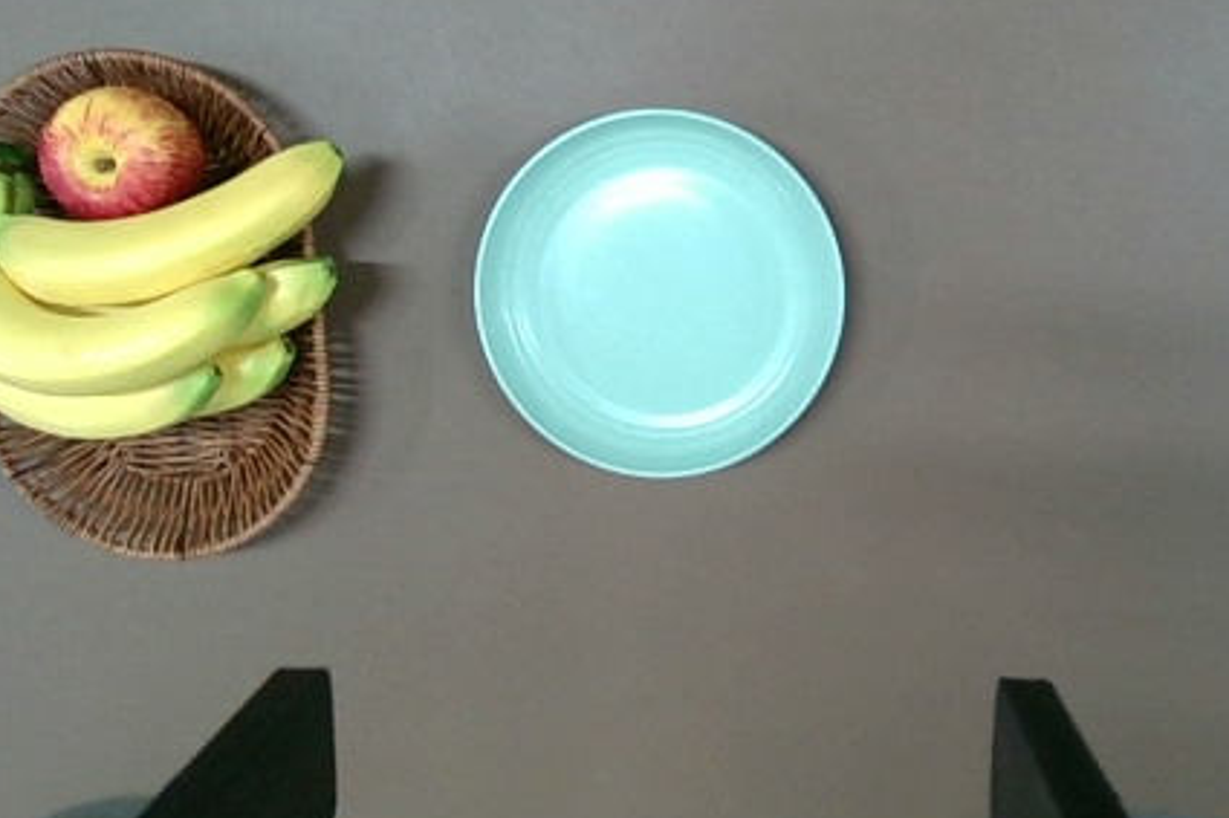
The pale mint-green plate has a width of 7.8 inches.
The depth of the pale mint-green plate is 24.5 inches.
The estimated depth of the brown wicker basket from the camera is 25.3 inches.
